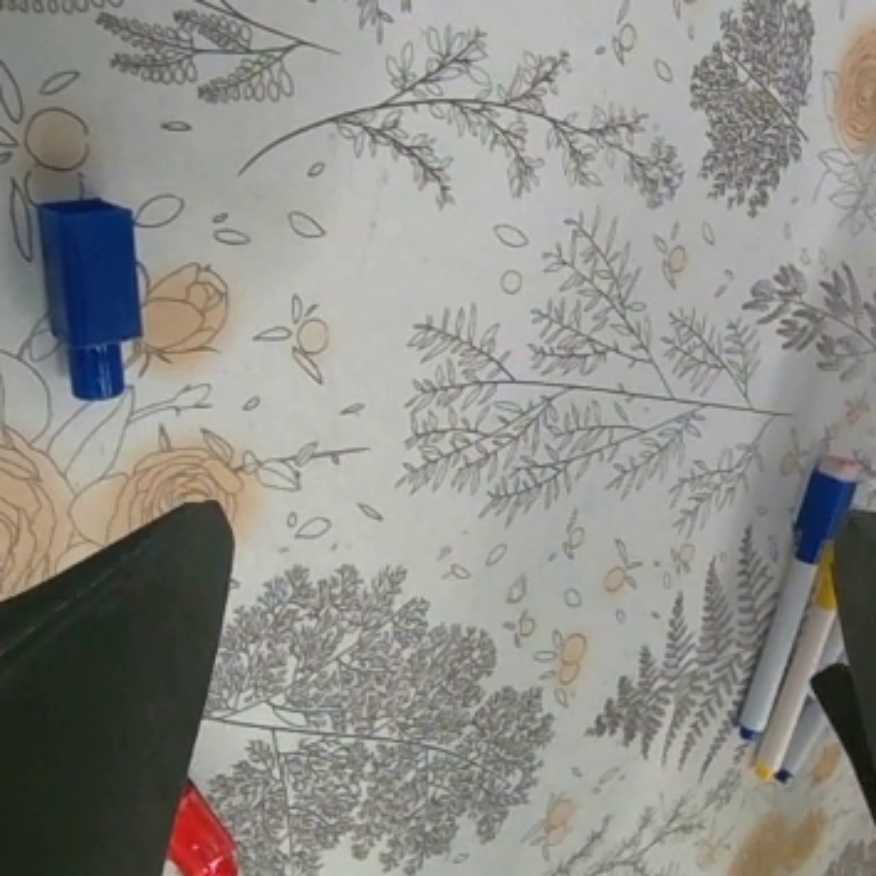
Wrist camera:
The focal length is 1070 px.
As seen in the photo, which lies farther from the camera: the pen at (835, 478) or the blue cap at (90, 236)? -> The pen
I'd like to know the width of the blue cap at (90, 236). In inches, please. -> 0.6 inches
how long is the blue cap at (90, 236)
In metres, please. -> 0.034 metres
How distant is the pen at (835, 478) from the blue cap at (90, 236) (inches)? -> 11.1 inches
